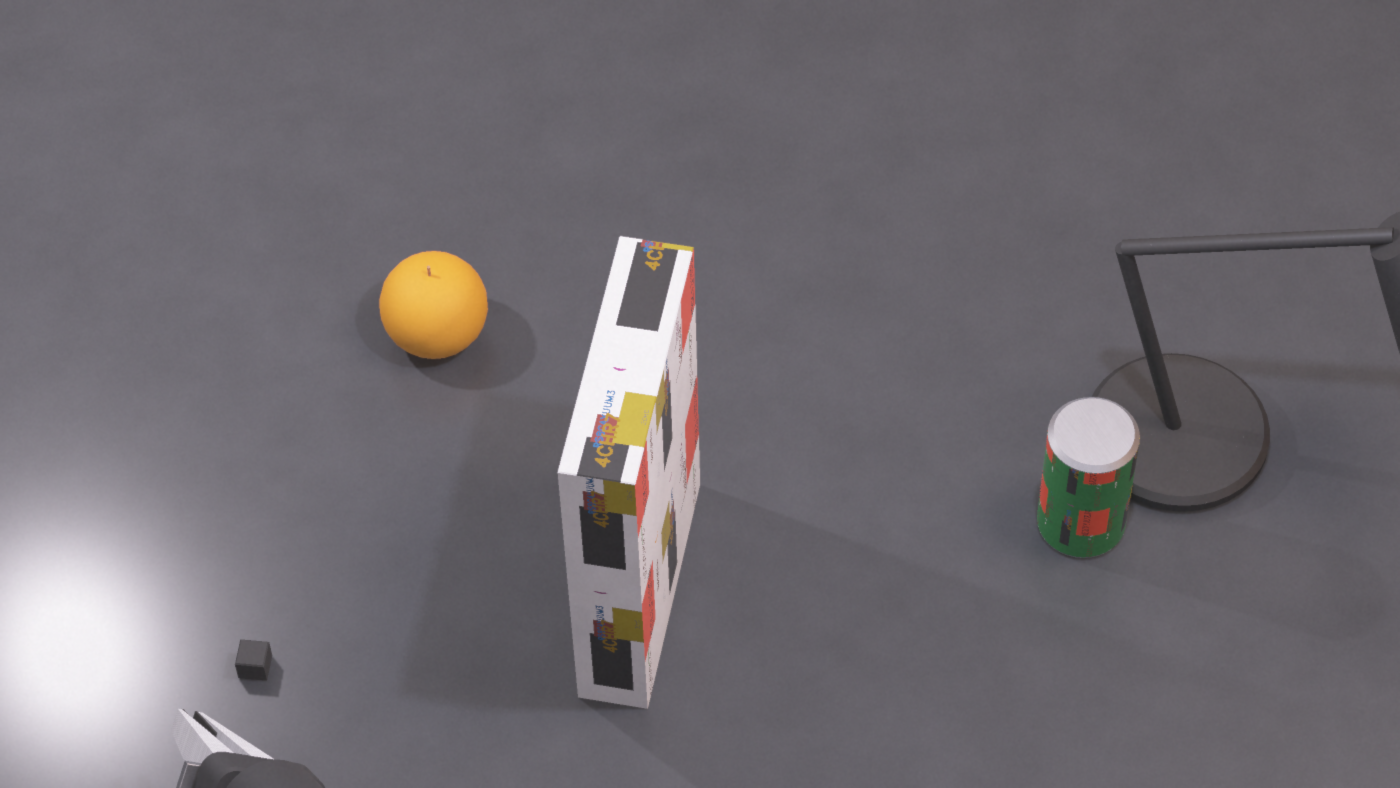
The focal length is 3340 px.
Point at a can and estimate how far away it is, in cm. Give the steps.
Location: (1087, 476)
Endpoints: (1043, 470), (1131, 484)
Size in pixels = √((1131 - 1043)² + (484 - 470)²) = 89 px
True size ≈ 6.4 cm
Distance = focal length × true size / size in pixels = 3340 × 6.4 / 89 = 240.2 cm
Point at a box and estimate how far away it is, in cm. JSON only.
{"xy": [631, 471], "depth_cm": 217.1}
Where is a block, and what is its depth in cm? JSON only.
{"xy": [253, 660], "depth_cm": 241.2}
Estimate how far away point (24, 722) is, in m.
2.410
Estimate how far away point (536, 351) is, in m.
2.592
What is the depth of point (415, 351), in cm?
255.5
